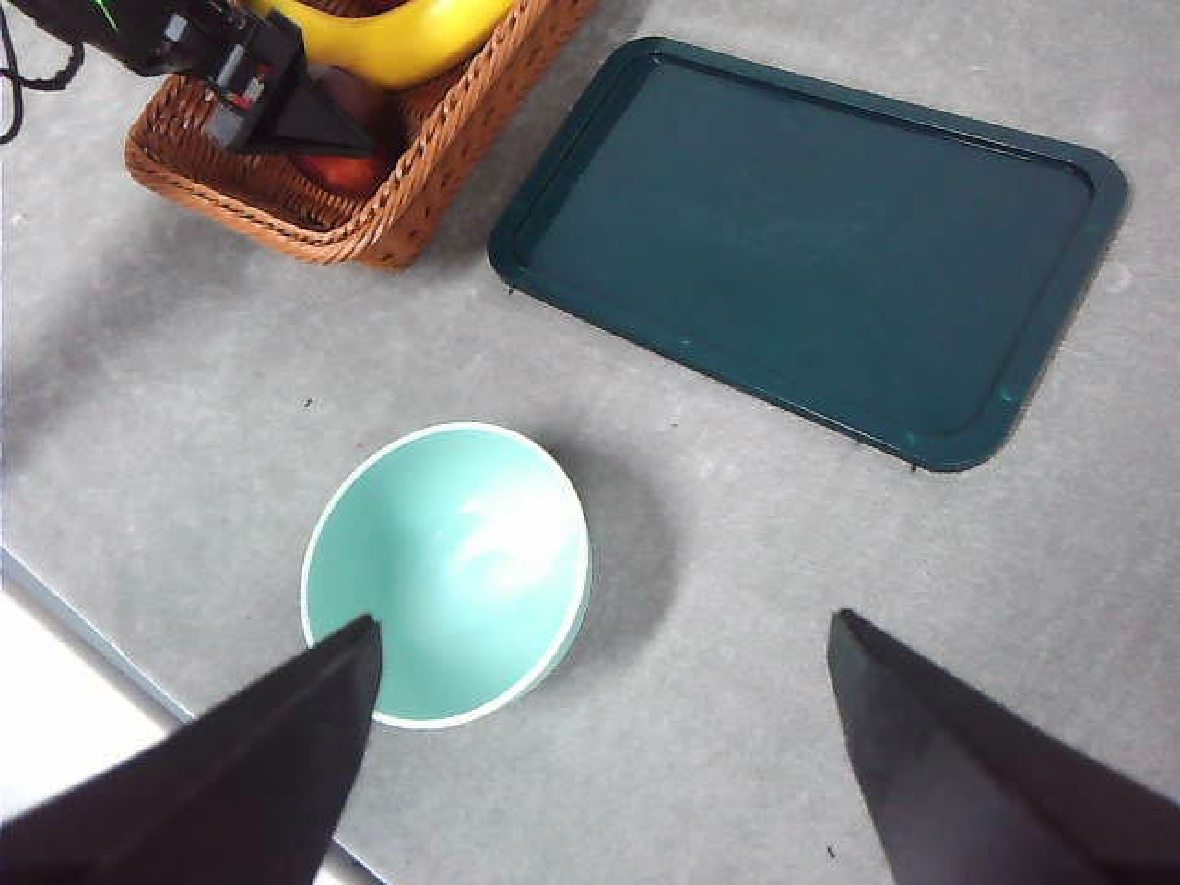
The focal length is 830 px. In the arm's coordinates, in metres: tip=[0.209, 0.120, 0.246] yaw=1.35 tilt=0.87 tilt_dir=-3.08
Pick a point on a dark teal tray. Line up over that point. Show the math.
Dark teal tray: pixel (867, 259)
Going straight down, the gripper lands at: (781, 768)
Gap right in the picture ≈ 0.058 m
Gap up in the picture ≈ 0.214 m
Picture right, in the arm's axes = (cos(yaw), sin(yaw)) = (cos(1.35), sin(1.35)) = (0.219, 0.976)
Picture up, in the arm's axes = (-sin(yaw), cos(yaw)) = (-0.976, 0.219)
Move = gap right × picture right + gap up × picture up = 0.058 × (0.219, 0.976) + 0.214 × (-0.976, 0.219) = (-0.196, 0.103) m
New position = tip + move = (0.209, 0.120) + (-0.196, 0.103) = (0.013, 0.223) m
Distance to move = √((-0.196)² + 0.103²) = 0.221 m
Lined up before moving (within 0.02 m)? 0.221 ≥ 0.02, so no
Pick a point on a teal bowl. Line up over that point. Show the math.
Teal bowl: pixel (452, 539)
Going straight down, the gripper lands at: (781, 768)
Gap right in the picture ≈ -0.139 m
Gap up in the picture ≈ 0.098 m
Picture right, in the arm's axes = (cos(yaw), sin(yaw)) = (cos(1.35), sin(1.35)) = (0.219, 0.976)
Picture up, in the arm's axes = (-sin(yaw), cos(yaw)) = (-0.976, 0.219)
Move = gap right × picture right + gap up × picture up = -0.139 × (0.219, 0.976) + 0.098 × (-0.976, 0.219) = (-0.126, -0.114) m
New position = tip + move = (0.209, 0.120) + (-0.126, -0.114) = (0.083, 0.006) m
Distance to move = √((-0.126)² + (-0.114)²) = 0.170 m
Lined up before moving (within 0.02 m)? 0.170 ≥ 0.02, so no
